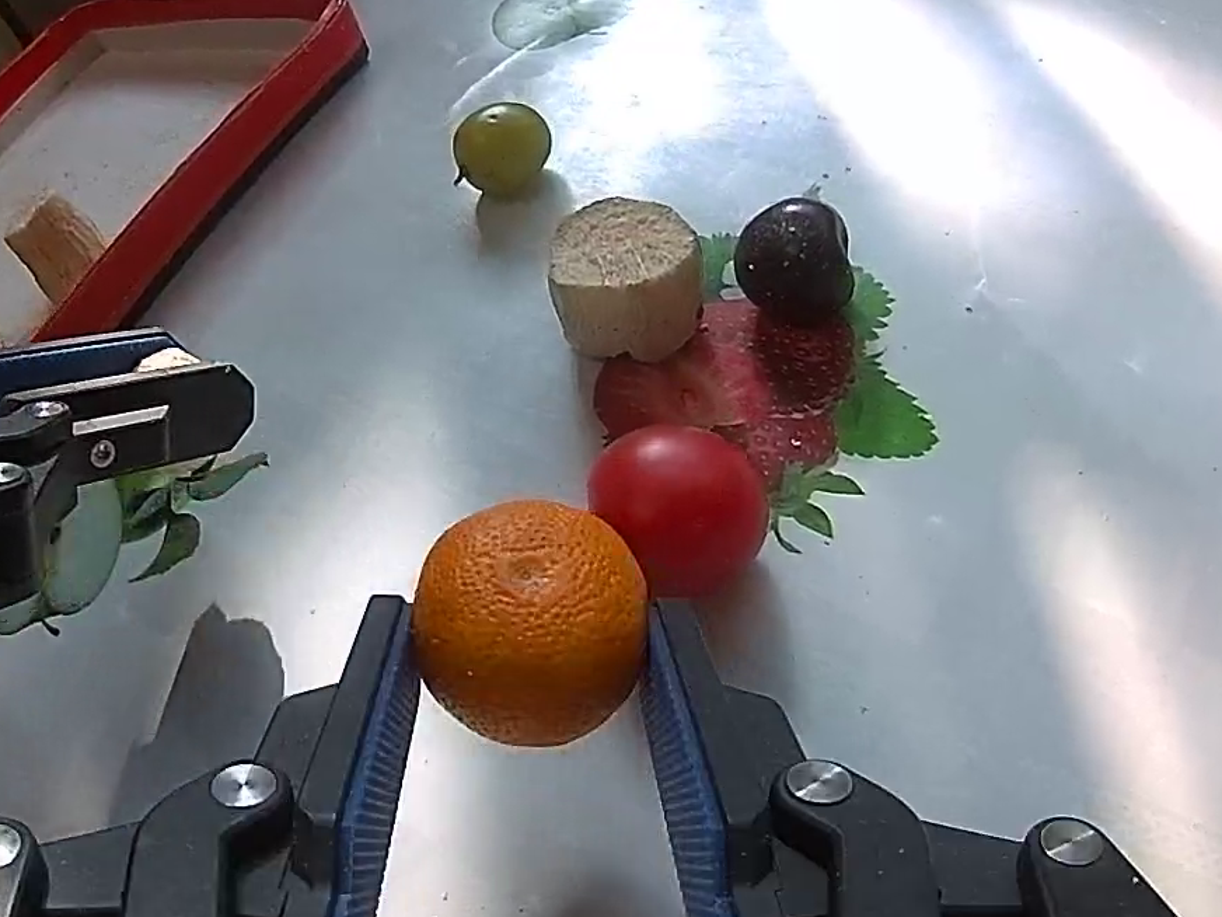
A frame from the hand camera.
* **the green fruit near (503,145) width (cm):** 2.7
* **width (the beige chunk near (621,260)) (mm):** 32
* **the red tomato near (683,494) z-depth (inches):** 5.7
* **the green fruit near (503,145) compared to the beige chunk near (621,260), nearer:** beige chunk
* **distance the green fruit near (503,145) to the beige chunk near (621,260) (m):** 0.070
